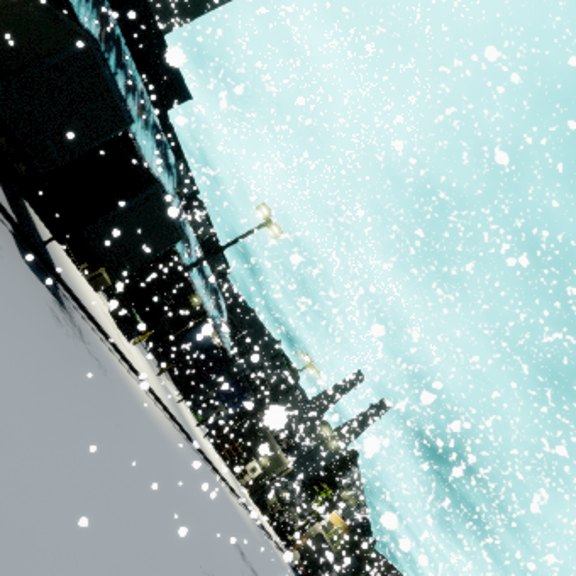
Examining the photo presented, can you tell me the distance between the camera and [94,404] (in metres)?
13.9

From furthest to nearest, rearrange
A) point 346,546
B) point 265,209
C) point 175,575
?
point 346,546 → point 265,209 → point 175,575

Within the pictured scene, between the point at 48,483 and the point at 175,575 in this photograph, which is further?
the point at 175,575

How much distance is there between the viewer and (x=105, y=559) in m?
8.37

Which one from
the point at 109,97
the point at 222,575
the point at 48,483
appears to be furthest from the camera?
the point at 222,575

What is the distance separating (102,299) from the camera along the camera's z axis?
30721 millimetres

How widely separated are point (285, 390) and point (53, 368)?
47.9 metres

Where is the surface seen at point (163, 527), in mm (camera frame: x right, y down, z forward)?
(-2914, 5586, 13176)

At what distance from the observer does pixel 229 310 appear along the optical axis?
57898mm

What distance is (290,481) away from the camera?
2255 inches

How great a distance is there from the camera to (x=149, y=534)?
11643 mm

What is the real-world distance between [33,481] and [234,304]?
50865 mm

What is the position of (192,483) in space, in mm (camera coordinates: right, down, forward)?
(-3852, 7833, 22521)

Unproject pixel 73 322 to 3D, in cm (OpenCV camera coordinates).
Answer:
(-699, 108, 1811)

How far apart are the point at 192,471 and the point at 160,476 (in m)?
8.65

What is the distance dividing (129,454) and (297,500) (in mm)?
51122

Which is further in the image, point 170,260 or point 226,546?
point 170,260

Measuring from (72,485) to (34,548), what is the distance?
2467 millimetres

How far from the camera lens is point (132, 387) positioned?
74.2 feet

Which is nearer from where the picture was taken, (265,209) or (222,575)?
(222,575)

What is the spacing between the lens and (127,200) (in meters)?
17.0

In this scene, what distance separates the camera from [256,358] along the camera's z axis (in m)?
8.98

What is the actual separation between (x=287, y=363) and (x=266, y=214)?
33.4 meters
